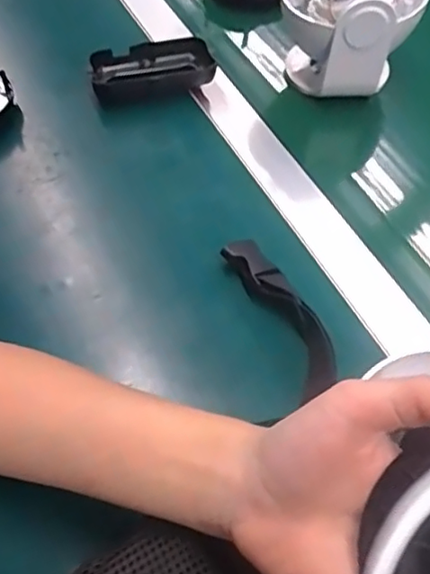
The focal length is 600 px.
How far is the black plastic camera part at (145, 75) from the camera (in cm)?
54.4
